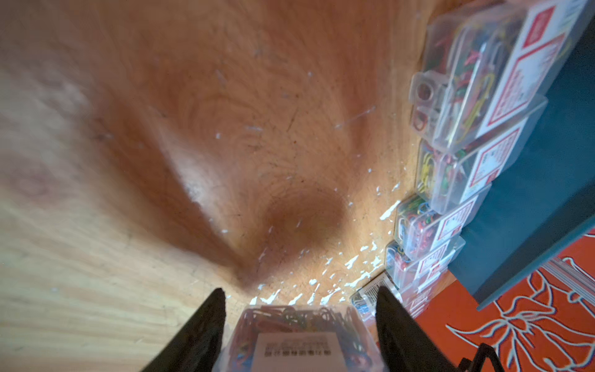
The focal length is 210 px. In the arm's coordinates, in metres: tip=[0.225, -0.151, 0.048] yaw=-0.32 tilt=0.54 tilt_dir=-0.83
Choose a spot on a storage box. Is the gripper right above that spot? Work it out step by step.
Storage box: pixel (494, 43)
Spot straight below the gripper: (275, 242)
Error right in the picture ~ 0.078 m
Error up in the picture ~ 0.087 m
Picture right, in the arm's axes = (cos(yaw), sin(yaw)) = (cos(-0.32), sin(-0.32)) = (0.949, -0.315)
Picture up, in the arm's axes = (-sin(yaw), cos(yaw)) = (0.315, 0.949)
Move = error right * picture right + error up * picture up = 0.078 * (0.949, -0.315) + 0.087 * (0.315, 0.949) = (0.101, 0.058) m
Goal = tip + move = (0.225, -0.151) + (0.101, 0.058) = (0.326, -0.093) m
Distance to move = sqrt(0.101**2 + 0.058**2) = 0.116 m
Lined up (within 0.02 m)? 0.116 >= 0.02, so no
